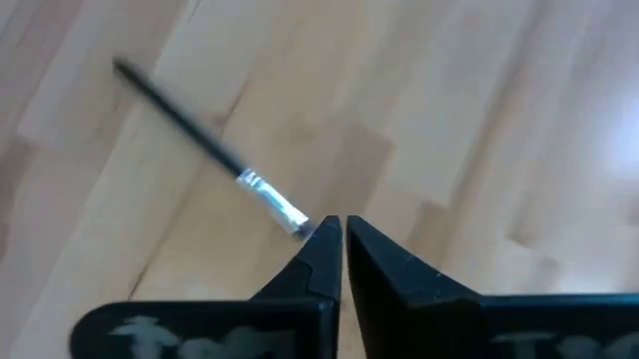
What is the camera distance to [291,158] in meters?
0.182

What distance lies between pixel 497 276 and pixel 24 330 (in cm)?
26.1

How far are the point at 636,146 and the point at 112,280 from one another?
32.7 cm

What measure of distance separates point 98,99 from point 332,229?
15.1cm

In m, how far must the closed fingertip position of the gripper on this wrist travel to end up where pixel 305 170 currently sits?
0.079

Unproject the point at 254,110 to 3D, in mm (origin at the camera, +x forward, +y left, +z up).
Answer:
(179, 35, 37)

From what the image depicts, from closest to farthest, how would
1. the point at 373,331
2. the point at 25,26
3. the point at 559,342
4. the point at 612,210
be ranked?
the point at 559,342 → the point at 373,331 → the point at 25,26 → the point at 612,210

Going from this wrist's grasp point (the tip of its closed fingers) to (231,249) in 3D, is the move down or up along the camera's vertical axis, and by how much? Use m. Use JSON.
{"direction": "down", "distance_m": 0.021}

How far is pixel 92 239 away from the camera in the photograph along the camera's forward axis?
6.60 inches

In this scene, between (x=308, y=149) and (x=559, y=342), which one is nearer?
(x=559, y=342)

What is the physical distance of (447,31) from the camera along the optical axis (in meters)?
0.194

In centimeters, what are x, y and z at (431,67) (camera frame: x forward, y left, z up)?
(19.3, -6.8, 6.5)

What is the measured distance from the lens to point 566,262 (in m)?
0.205

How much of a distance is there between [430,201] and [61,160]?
20.2cm

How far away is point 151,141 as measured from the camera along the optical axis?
17.2 centimetres

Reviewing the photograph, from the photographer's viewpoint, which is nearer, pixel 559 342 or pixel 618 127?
pixel 559 342

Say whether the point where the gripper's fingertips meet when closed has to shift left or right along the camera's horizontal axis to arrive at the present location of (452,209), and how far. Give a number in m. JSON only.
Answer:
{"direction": "right", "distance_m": 0.071}

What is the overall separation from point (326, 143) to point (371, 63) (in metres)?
0.053

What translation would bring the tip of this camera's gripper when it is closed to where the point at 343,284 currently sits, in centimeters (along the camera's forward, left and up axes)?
(7.6, -0.5, -4.3)

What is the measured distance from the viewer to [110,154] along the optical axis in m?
0.169

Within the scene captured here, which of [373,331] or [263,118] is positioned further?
[263,118]

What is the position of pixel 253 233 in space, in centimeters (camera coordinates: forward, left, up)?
(17.9, 3.5, -3.1)

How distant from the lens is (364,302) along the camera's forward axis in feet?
0.269

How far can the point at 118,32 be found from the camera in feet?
0.556

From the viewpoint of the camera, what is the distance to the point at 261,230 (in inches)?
7.07

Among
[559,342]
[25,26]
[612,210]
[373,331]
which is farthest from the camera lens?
[612,210]

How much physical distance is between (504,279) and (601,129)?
117 millimetres
